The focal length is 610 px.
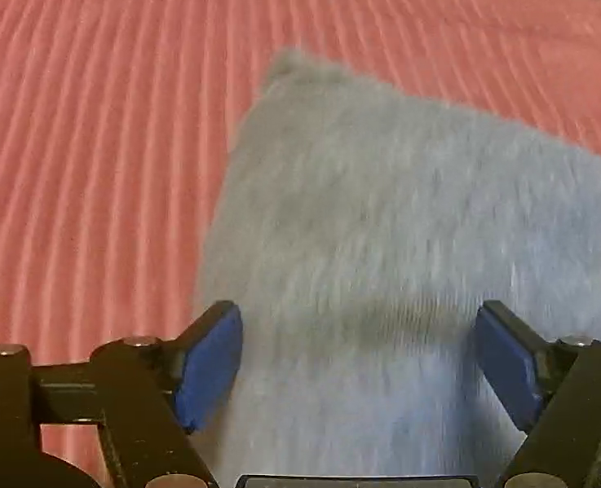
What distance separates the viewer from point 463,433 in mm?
148

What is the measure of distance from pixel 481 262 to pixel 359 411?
5.7 centimetres

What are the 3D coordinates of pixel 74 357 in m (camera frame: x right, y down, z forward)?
(-0.077, 0.040, 0.196)

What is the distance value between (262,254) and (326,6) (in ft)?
0.71

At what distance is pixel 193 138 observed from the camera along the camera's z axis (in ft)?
0.86

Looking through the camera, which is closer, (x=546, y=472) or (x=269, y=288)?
(x=546, y=472)

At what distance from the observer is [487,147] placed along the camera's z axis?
186 mm

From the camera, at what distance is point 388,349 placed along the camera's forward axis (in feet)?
0.52

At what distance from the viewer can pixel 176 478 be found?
0.07m

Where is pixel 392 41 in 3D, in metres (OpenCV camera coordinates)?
(0.050, -0.112, 0.324)

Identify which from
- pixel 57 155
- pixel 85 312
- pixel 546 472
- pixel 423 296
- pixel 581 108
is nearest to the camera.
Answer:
pixel 546 472

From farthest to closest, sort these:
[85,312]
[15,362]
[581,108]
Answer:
[581,108] → [85,312] → [15,362]

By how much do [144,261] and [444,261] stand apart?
0.11m

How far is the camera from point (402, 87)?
0.30 m

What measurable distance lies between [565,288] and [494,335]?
5.9 cm

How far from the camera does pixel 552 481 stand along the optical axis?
0.210ft

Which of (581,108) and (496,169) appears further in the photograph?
(581,108)

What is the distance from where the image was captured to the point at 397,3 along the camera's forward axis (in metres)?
0.35

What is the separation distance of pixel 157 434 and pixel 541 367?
66 millimetres

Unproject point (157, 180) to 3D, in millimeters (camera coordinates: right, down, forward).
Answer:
(-59, -25, 245)

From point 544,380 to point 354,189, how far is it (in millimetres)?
94

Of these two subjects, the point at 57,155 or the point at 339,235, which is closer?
the point at 339,235

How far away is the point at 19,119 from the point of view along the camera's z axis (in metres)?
0.26
